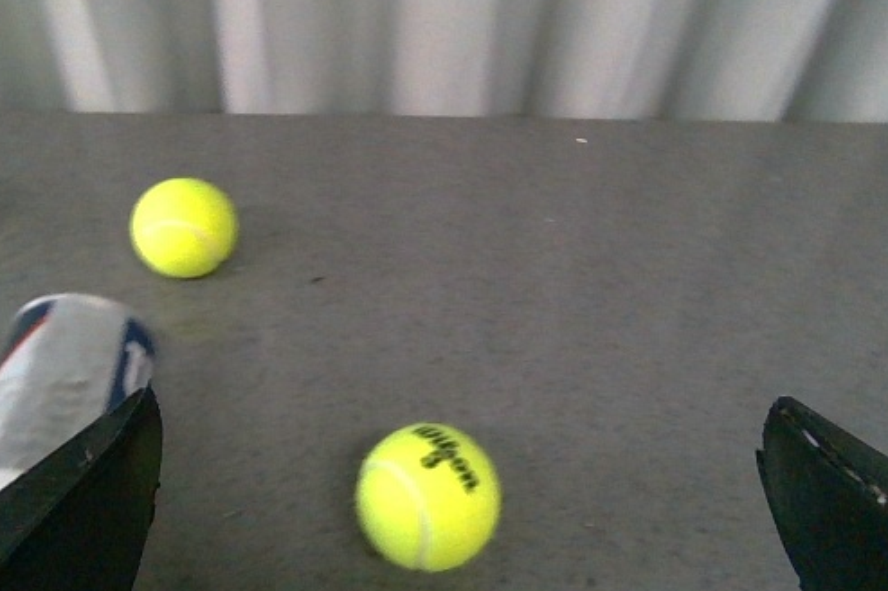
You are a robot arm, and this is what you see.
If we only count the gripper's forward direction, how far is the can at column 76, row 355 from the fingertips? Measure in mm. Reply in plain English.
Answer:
Estimated 203 mm.
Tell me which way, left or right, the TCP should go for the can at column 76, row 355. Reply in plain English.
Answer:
left
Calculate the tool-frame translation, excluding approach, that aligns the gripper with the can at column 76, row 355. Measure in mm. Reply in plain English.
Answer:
Move 164 mm left and 151 mm down.
